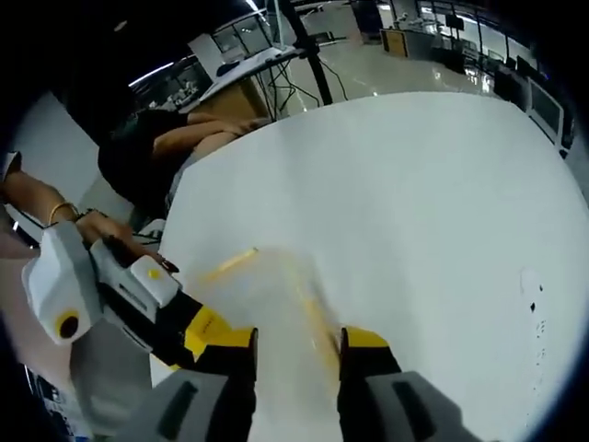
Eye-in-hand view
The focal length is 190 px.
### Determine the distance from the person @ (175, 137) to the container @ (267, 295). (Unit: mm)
About 669mm

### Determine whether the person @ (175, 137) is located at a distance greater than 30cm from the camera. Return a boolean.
True

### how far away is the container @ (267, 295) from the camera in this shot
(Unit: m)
About 0.213m

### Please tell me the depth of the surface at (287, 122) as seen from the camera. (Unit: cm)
About 38.8cm

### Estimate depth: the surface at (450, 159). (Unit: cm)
About 21.1cm

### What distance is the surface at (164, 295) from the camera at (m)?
About 0.085m

